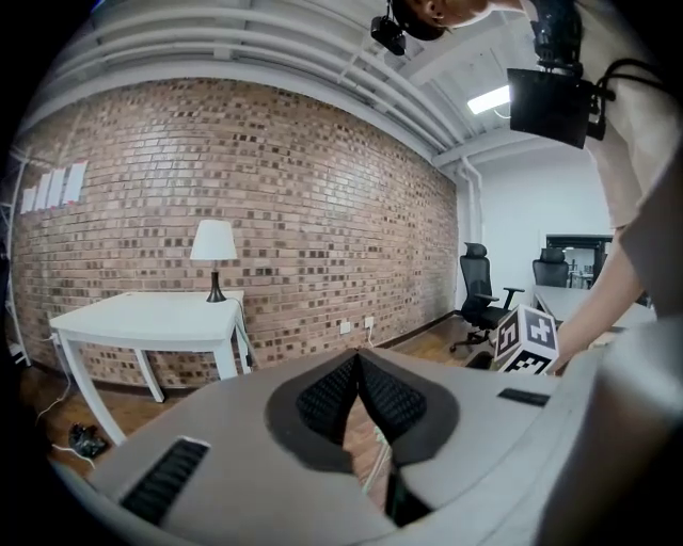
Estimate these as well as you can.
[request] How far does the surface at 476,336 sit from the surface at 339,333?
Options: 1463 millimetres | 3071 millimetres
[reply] 1463 millimetres
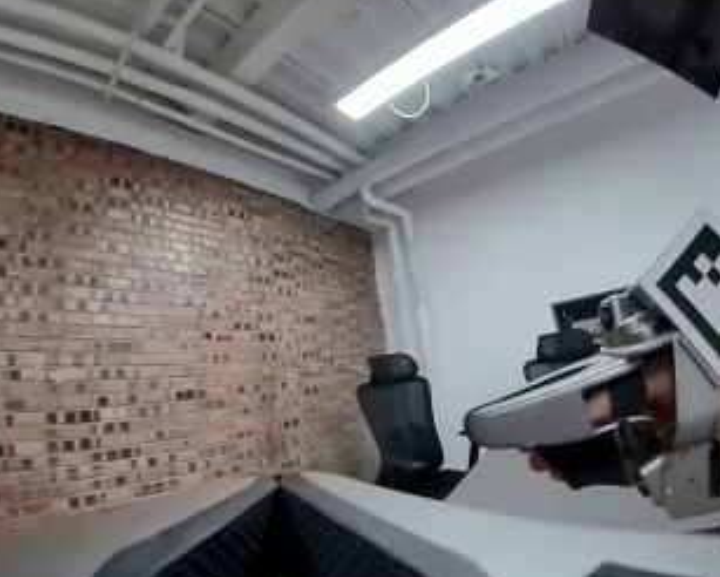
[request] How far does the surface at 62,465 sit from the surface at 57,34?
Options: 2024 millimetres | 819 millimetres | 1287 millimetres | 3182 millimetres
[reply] 2024 millimetres
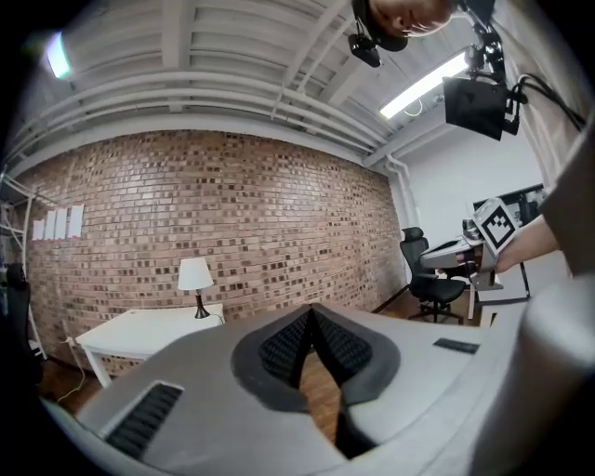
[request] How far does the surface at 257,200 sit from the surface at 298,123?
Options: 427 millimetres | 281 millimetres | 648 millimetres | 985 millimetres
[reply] 985 millimetres
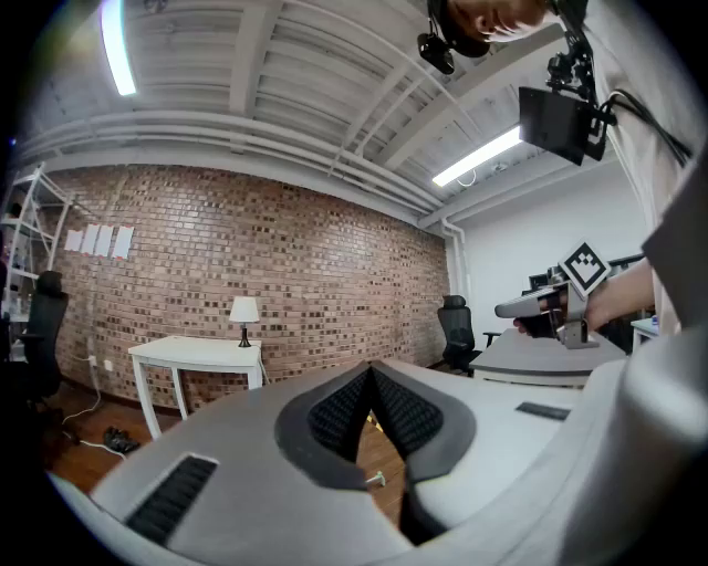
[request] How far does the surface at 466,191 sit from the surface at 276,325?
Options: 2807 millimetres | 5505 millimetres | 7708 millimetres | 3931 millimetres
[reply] 2807 millimetres
